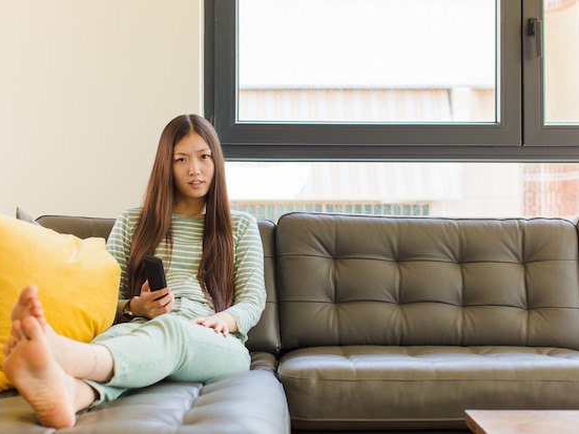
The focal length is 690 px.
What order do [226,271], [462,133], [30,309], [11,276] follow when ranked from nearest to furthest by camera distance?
[30,309], [11,276], [226,271], [462,133]

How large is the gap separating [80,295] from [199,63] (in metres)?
1.31

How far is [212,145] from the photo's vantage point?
2.17 meters

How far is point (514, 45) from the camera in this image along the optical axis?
2.89 metres

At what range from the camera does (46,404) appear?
4.03 ft

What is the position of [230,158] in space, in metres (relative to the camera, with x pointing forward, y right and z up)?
(2.84, -0.24, 0.24)

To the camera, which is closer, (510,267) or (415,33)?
(510,267)

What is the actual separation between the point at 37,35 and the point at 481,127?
1.83 m

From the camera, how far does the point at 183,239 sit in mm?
2130

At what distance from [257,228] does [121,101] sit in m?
0.86

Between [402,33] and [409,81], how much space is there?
0.21 metres

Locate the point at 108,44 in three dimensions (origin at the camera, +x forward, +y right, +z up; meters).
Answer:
(2.69, -0.71, 0.68)

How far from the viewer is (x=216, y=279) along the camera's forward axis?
2.04 m

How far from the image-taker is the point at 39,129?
2.67m

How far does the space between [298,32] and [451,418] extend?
5.76ft

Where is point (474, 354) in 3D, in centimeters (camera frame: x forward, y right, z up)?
(209, 56, -42)

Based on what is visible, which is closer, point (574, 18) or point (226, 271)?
point (226, 271)

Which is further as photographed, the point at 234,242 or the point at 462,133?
the point at 462,133

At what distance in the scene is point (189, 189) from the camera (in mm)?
2136

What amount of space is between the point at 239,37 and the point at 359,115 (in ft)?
1.98

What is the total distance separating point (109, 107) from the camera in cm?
269

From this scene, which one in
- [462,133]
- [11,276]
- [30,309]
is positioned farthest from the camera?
[462,133]

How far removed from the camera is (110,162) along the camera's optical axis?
2.68 m
